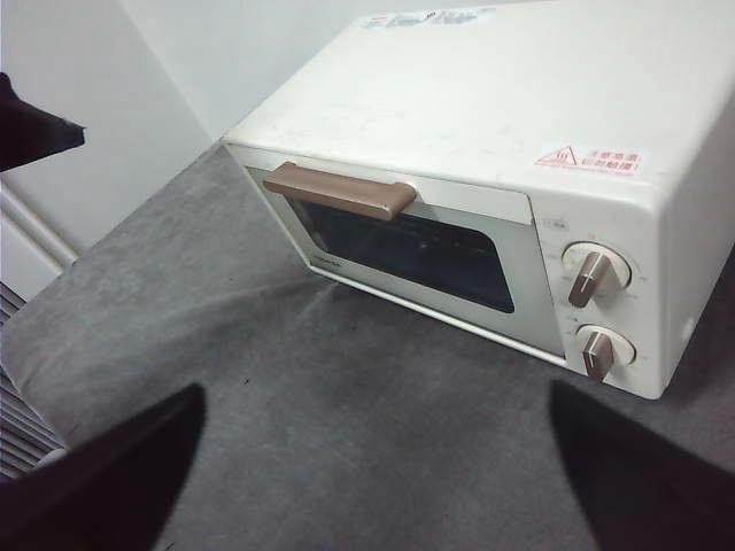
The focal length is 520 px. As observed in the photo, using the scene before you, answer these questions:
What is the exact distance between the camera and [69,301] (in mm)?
790

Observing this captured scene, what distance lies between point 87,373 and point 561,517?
57.0cm

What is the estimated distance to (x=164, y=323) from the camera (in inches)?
26.10

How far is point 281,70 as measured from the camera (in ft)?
3.489

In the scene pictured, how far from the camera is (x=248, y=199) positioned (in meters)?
0.804

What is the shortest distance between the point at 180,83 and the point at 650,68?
127.4 centimetres

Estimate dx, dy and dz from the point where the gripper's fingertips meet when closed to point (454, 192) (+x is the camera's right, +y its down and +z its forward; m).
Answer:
(0.046, -0.079, 0.192)

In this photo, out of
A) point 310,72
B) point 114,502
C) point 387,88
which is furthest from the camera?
point 310,72

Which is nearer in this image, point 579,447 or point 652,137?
point 579,447

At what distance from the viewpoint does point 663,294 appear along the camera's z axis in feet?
0.897

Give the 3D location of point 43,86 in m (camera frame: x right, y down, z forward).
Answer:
(-0.747, -0.419, 1.161)

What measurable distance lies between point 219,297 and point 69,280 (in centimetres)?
34.5

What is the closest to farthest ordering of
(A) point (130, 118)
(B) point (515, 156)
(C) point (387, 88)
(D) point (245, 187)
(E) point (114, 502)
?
(E) point (114, 502), (B) point (515, 156), (C) point (387, 88), (D) point (245, 187), (A) point (130, 118)

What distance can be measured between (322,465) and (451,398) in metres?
0.123

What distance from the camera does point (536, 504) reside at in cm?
35.9

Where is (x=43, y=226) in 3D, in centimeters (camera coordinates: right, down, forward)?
(-77.4, -10.9, 120.7)

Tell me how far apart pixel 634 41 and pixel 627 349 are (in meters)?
0.192

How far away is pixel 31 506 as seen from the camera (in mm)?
73

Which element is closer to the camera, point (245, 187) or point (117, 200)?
point (245, 187)

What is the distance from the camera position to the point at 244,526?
16.87 inches

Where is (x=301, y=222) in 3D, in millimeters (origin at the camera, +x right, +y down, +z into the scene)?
(-75, -51, 515)

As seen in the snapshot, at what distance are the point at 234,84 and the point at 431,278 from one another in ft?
3.134

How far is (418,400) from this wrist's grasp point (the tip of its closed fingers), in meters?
0.337

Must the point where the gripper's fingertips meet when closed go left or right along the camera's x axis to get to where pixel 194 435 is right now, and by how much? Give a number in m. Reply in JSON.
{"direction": "left", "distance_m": 0.042}

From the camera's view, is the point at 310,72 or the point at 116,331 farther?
the point at 116,331

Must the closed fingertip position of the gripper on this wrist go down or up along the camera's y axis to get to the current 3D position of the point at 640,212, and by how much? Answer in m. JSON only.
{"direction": "up", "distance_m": 0.058}

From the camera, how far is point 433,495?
388 mm
